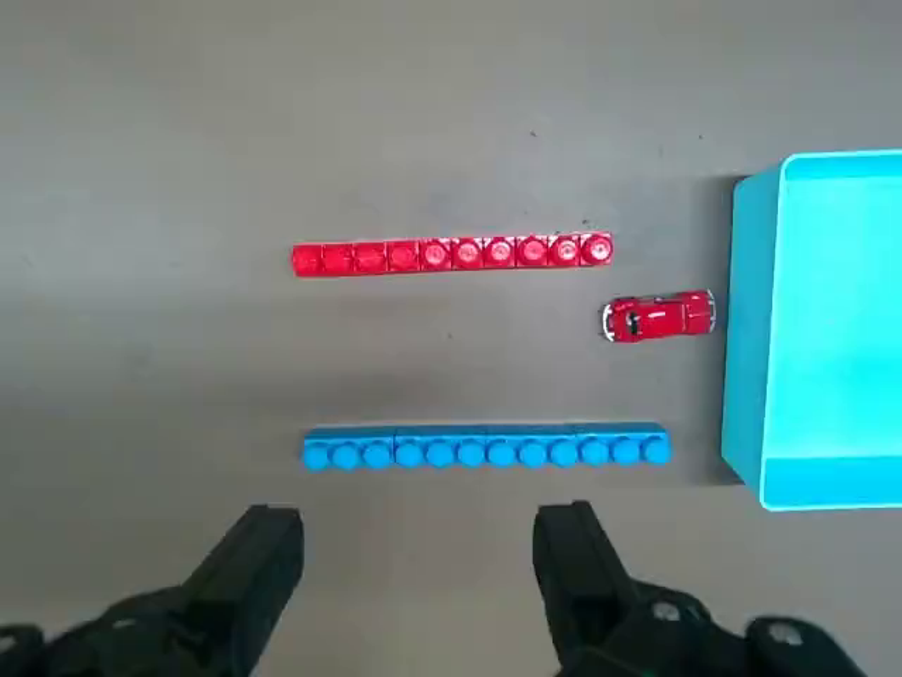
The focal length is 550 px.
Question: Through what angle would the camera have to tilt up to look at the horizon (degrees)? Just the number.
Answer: 80

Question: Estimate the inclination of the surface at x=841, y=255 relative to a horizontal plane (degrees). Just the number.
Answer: 0

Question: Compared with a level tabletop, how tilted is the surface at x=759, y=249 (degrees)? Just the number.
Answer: 84

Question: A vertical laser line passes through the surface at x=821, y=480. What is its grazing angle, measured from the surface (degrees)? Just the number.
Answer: 5

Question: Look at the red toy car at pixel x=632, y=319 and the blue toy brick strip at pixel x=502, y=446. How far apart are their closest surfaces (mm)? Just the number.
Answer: 86

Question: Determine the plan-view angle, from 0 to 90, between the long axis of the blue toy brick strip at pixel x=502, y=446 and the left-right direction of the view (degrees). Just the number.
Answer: 2

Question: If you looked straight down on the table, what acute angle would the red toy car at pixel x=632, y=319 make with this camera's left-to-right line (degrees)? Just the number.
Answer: 7

